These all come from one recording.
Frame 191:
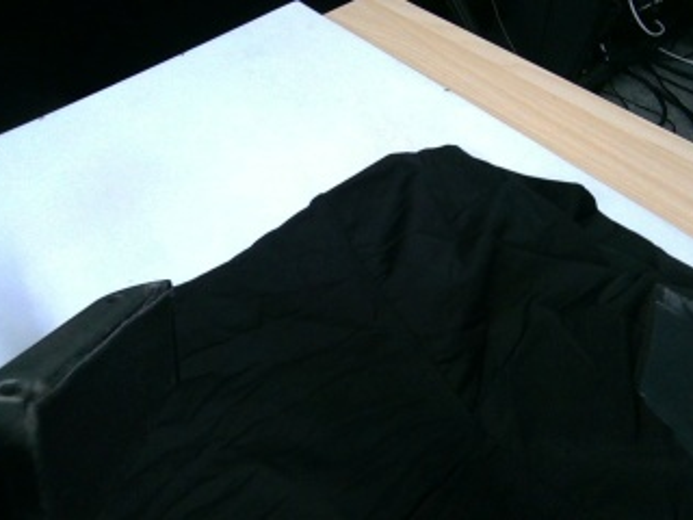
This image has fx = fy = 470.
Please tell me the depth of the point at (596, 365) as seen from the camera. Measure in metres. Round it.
0.21 meters
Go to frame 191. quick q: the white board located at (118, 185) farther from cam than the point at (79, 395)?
yes
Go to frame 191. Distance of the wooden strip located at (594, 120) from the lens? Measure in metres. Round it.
0.34 meters
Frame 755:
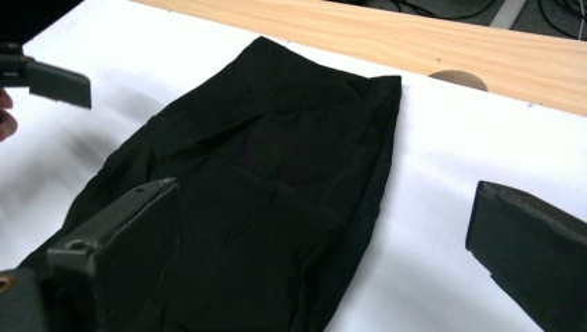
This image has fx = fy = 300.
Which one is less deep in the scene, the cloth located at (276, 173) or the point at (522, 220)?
the point at (522, 220)
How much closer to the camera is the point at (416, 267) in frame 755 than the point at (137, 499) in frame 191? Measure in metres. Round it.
0.05 meters
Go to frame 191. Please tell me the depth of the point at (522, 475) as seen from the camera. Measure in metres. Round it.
0.18 meters
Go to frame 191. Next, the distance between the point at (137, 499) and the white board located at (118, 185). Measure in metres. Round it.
0.21 meters
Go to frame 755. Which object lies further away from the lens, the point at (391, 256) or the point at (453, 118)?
the point at (453, 118)
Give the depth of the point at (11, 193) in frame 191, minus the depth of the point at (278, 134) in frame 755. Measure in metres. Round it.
0.13 meters
